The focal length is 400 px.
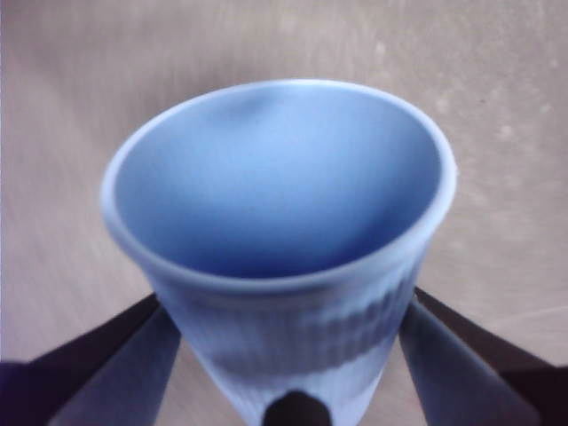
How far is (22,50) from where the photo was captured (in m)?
0.196

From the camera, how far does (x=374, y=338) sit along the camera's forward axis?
3.44 inches

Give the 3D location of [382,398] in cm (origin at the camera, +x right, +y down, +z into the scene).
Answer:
(5.9, 12.2, 26.3)

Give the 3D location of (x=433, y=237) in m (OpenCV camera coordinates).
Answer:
(0.110, 0.020, 0.311)

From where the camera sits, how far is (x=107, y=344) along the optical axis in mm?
87

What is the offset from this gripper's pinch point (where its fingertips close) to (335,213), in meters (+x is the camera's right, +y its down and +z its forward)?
(0.015, -0.025, 0.000)

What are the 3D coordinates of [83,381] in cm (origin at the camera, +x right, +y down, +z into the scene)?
(-3.8, 3.1, 7.4)

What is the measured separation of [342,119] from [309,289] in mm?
67

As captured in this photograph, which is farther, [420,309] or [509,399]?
[420,309]

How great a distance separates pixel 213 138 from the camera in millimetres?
118

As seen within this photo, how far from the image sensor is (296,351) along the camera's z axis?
78 mm

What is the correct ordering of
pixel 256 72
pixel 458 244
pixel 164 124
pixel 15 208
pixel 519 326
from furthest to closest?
pixel 519 326 → pixel 458 244 → pixel 256 72 → pixel 15 208 → pixel 164 124

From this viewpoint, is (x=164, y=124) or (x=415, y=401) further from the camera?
(x=415, y=401)

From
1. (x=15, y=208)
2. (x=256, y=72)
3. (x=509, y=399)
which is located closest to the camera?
(x=509, y=399)

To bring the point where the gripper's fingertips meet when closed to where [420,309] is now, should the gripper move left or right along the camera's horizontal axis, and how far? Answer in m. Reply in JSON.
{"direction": "right", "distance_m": 0.035}

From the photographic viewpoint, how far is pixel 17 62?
194 millimetres

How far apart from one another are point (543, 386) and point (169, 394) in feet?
0.587

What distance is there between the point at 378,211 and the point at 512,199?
0.308 meters

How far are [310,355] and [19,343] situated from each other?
156 millimetres

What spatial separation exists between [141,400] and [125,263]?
115mm

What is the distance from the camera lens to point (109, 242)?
0.199 meters

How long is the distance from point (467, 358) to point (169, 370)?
0.078 meters

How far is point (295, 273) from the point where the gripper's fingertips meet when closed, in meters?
0.020

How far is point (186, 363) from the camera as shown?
0.206 meters

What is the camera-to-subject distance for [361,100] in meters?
0.109

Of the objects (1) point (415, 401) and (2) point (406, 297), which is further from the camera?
(1) point (415, 401)

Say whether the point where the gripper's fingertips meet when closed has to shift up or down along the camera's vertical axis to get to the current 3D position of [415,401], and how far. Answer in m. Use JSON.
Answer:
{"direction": "down", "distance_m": 0.105}
